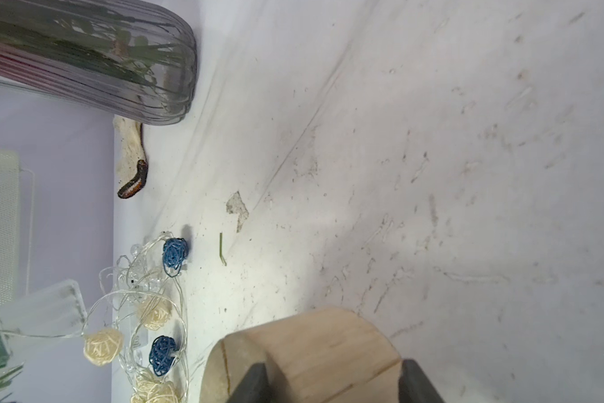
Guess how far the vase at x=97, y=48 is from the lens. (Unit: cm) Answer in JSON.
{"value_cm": 24.0}
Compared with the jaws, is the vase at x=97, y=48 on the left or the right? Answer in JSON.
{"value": "left"}
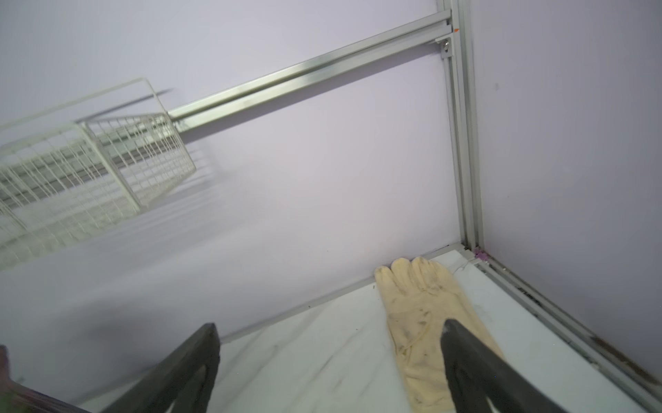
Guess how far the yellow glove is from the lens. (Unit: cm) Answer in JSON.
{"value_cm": 40.4}
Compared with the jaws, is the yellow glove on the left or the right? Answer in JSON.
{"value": "right"}
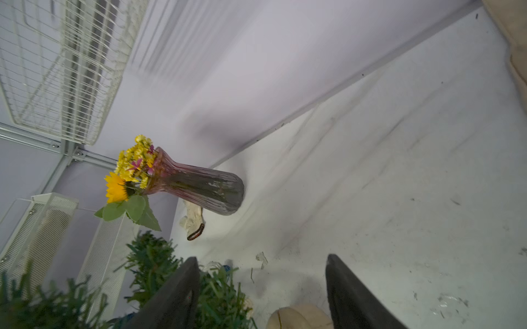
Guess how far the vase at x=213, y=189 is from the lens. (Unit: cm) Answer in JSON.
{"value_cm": 42.6}
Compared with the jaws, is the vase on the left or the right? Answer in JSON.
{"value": "left"}
